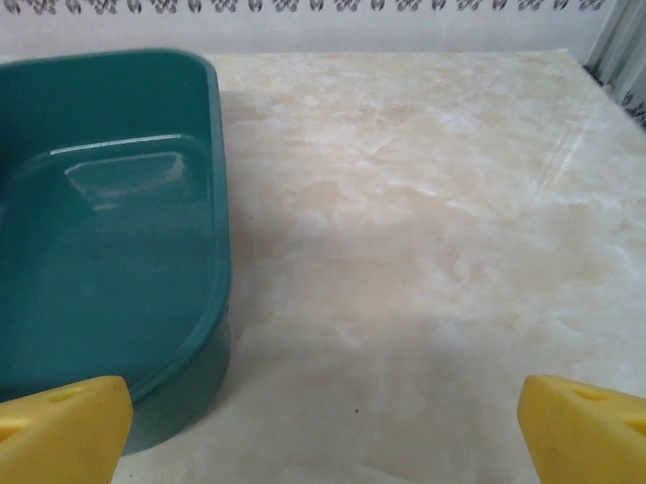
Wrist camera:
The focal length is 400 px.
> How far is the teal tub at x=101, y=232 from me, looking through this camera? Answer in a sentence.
The estimated depth of the teal tub at x=101, y=232 from the camera is 23.9 centimeters.
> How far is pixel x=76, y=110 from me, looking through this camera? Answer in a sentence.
The estimated depth of pixel x=76, y=110 from the camera is 27.0 centimeters.
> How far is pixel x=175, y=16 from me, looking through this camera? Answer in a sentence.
The estimated depth of pixel x=175, y=16 from the camera is 39.2 centimeters.
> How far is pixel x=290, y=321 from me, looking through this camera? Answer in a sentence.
The estimated depth of pixel x=290, y=321 from the camera is 20.1 centimeters.
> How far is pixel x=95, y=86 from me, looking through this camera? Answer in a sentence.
The estimated depth of pixel x=95, y=86 from the camera is 26.3 centimeters.
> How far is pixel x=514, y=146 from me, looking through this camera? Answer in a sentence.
The estimated depth of pixel x=514, y=146 from the camera is 29.8 centimeters.
